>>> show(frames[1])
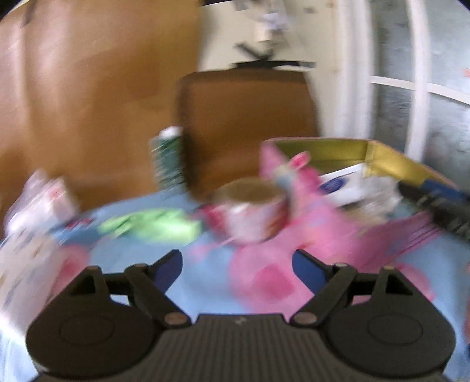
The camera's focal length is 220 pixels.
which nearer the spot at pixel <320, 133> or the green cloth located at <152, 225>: green cloth located at <152, 225>
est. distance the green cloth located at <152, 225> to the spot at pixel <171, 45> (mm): 325
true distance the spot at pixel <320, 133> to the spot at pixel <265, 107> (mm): 177
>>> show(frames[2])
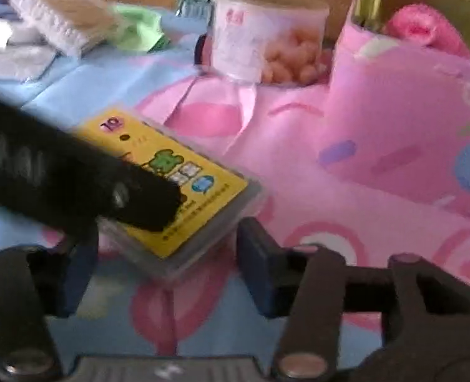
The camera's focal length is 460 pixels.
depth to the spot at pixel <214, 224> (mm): 142
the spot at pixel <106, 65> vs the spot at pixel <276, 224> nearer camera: spot at pixel <276, 224>
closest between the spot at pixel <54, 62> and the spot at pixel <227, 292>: spot at pixel <227, 292>
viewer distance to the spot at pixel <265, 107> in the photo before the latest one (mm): 434
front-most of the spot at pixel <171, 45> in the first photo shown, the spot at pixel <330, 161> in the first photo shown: spot at pixel <171, 45> in the first photo shown
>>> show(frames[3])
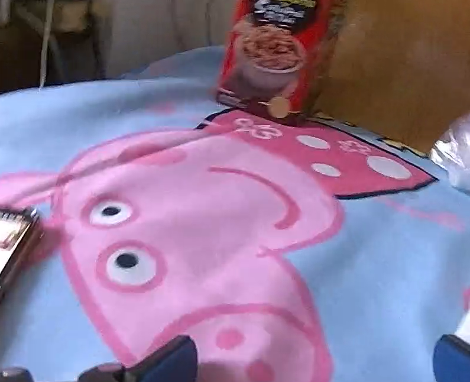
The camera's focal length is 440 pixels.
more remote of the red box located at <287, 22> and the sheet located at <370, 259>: red box
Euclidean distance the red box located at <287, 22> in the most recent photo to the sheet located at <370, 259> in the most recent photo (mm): 228
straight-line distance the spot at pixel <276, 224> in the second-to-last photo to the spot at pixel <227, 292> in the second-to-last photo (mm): 41
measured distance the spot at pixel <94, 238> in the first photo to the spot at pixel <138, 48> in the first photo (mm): 338
